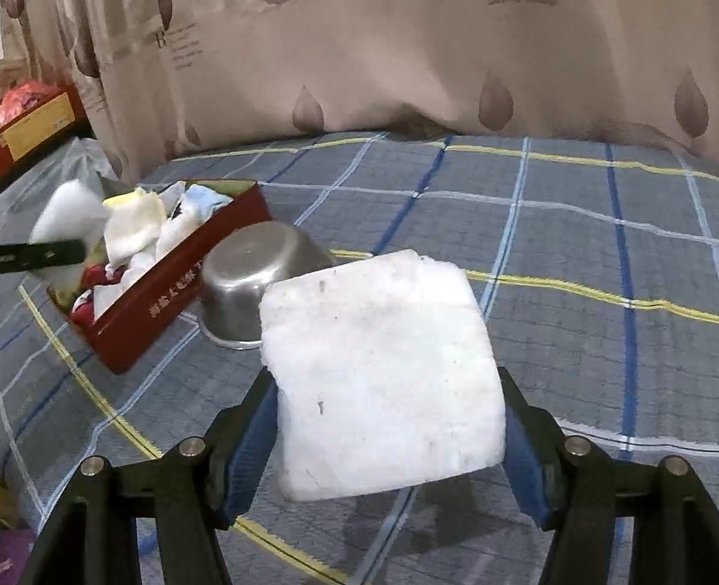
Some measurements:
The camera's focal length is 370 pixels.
Operator: Measure how far point (583, 52) and point (388, 293) are from each other. Answer in millimetres. No need to be exact.
Robot: Approx. 395 millimetres
Operator: Measure how far point (288, 145) and point (496, 215) are from each other. Answer in millimetres. No need to be exact.
Robot: Approx. 380 millimetres
Operator: Measure how far point (553, 338) and point (461, 237) are from each other. Answer in millimetres. No need to be exact.
Robot: Approx. 128 millimetres
